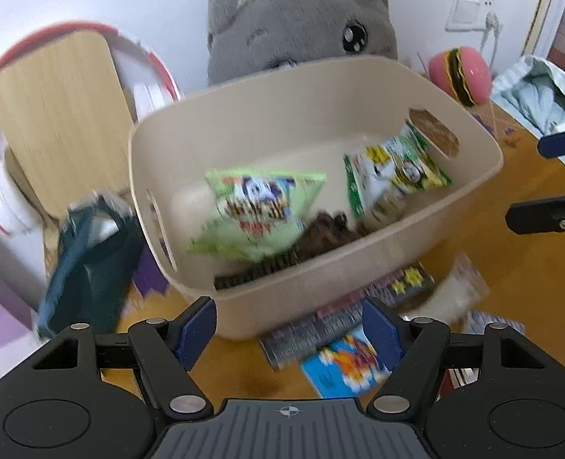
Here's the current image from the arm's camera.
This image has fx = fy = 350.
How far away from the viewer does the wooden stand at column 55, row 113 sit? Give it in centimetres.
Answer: 24.5 centimetres
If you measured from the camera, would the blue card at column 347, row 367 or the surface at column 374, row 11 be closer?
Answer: the blue card at column 347, row 367
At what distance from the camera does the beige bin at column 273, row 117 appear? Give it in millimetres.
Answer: 327 millimetres
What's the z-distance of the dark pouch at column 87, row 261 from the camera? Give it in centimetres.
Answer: 24.6 centimetres
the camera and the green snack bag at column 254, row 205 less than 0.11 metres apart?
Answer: no
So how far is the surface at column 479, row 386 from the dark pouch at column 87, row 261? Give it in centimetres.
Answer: 27.0 centimetres
